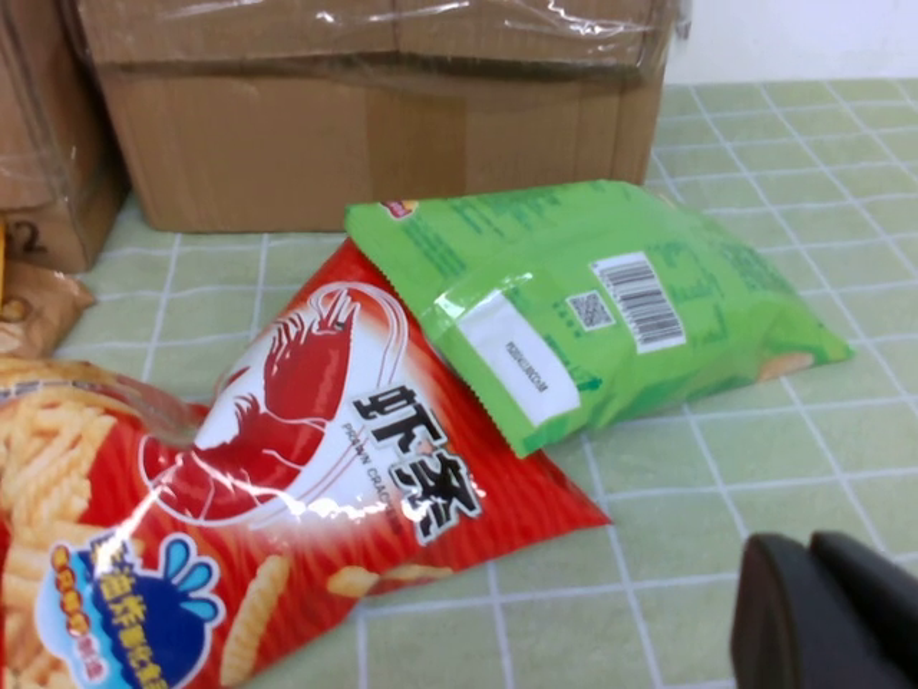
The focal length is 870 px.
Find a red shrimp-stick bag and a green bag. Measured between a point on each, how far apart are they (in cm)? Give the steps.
Red shrimp-stick bag: at (309, 487), depth ≈ 26.6 cm
Green bag: at (587, 303), depth ≈ 30.3 cm
Difference in the image plane ≈ 10.8 cm
Depth difference = 30.3 - 26.6 = 3.7 cm
Straight-line distance = sqrt(difference in the image plane^2 + depth difference^2) = sqrt(10.8^2 + 3.7^2) = 11.4 cm
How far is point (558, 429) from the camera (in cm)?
27.5
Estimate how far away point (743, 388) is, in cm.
38.8
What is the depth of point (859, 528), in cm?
33.0
